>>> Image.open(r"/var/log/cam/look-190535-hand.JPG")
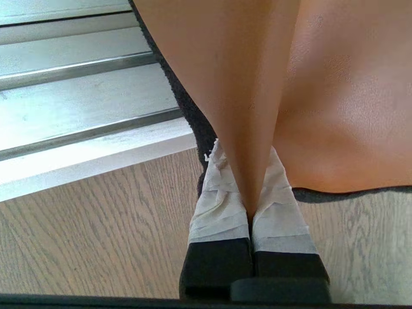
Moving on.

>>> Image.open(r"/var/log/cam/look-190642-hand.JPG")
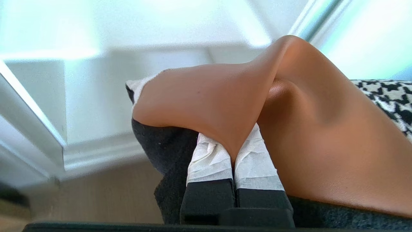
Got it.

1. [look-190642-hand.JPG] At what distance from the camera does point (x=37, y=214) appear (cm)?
Around 72 centimetres
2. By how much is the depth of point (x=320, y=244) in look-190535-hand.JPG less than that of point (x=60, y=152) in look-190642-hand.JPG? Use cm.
37 centimetres
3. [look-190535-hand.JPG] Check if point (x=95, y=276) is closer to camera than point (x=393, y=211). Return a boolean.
True
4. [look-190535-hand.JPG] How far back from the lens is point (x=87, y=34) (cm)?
Around 21 centimetres
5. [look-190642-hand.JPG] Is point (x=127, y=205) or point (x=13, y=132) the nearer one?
Point (x=13, y=132)
